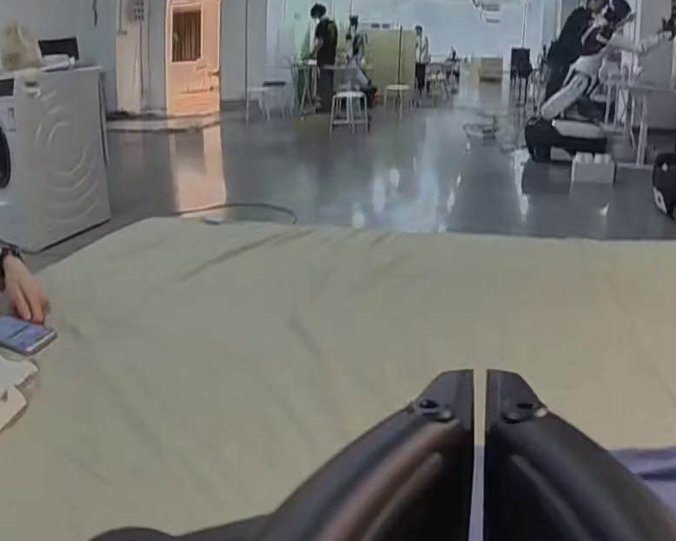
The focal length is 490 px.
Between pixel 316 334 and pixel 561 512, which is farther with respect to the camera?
pixel 316 334

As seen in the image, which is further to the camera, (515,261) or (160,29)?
(160,29)

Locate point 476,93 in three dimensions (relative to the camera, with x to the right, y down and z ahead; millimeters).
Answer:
(1795, -2360, 6022)

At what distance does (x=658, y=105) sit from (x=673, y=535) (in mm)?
4775

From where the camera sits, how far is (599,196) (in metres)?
2.837

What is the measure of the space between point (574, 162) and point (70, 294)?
3.305m

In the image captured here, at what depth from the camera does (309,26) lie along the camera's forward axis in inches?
269.18

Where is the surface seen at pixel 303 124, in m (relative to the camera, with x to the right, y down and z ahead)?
(-0.480, -1.777, 5.939)

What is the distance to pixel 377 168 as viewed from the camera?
3854 millimetres

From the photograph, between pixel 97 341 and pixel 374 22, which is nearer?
pixel 97 341

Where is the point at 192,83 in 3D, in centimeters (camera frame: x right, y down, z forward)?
(-238.1, -272.5, 713.9)

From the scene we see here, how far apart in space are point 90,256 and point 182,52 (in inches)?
278.05

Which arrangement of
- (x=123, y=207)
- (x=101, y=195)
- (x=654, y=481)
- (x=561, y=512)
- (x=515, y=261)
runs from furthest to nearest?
1. (x=123, y=207)
2. (x=101, y=195)
3. (x=515, y=261)
4. (x=654, y=481)
5. (x=561, y=512)

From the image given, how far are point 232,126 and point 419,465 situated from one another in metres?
6.331

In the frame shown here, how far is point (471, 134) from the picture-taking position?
5.033 m

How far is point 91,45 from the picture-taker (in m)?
6.254

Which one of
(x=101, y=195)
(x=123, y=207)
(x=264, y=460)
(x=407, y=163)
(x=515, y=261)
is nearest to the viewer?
(x=264, y=460)

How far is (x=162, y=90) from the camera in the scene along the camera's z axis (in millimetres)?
6935

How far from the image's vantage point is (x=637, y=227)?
229.3cm

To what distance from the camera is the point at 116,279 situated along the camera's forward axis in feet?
2.986

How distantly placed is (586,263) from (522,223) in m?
1.807

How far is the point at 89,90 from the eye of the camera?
7.550 ft

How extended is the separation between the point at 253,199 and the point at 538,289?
261.1 centimetres
